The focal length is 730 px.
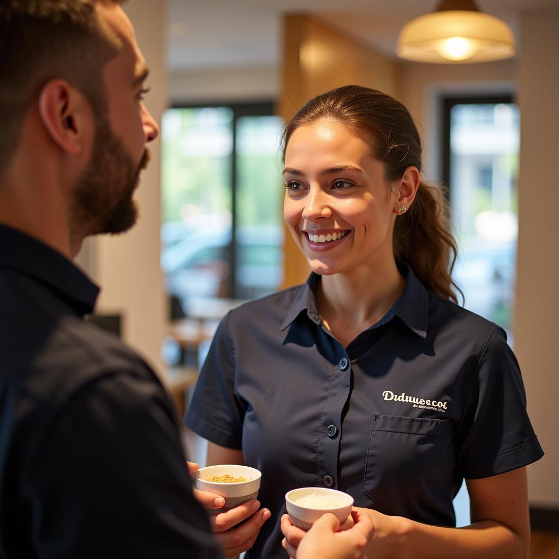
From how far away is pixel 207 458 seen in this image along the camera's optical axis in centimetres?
166

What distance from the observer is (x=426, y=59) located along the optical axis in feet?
9.65

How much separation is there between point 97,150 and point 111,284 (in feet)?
11.1

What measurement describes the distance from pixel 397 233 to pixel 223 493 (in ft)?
2.55

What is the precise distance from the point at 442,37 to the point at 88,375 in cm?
221

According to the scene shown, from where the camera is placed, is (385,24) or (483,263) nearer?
(385,24)

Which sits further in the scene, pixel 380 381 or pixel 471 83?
pixel 471 83

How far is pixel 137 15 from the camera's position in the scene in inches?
157

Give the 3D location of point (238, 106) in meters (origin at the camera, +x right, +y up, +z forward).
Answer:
(-0.47, 1.98, 8.41)

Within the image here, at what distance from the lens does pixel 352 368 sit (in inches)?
59.4

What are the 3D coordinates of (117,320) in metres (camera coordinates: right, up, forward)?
(-0.84, -0.21, 3.79)

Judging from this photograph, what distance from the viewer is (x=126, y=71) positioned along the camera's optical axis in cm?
88

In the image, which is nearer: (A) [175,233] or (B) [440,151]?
(B) [440,151]

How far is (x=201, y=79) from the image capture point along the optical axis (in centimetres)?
836

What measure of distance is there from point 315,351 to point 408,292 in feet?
0.78

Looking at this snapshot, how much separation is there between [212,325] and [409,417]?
234 inches

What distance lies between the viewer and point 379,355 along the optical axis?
1.52 m

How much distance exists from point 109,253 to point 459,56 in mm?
2241

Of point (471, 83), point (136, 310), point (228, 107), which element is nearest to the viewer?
point (136, 310)

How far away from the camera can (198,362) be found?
7059 millimetres

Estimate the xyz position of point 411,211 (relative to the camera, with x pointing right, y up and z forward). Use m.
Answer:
(0.32, 0.16, 1.78)

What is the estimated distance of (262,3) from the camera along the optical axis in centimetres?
478

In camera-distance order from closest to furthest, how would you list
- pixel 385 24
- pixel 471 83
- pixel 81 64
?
pixel 81 64 < pixel 385 24 < pixel 471 83
